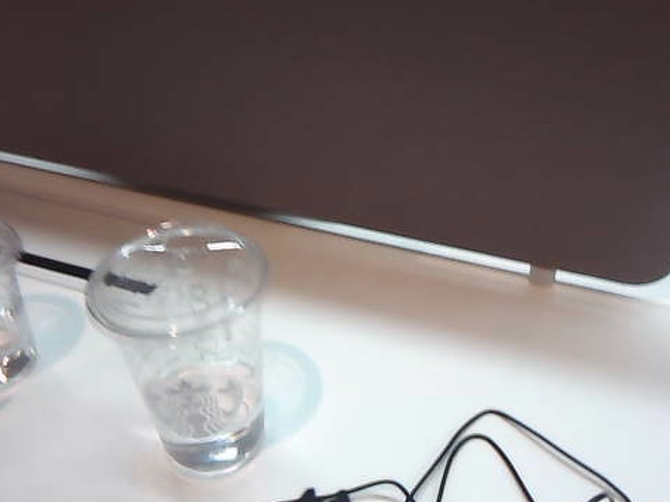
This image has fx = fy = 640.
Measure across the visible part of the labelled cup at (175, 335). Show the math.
Physical size ≈ 15.0 cm
Edges: (173, 457), (177, 223)
Size in the image = √((177 − 173)² + (457 − 223)²) = 234 px
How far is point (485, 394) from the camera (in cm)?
47.7
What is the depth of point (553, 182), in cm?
49.2
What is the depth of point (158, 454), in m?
0.430
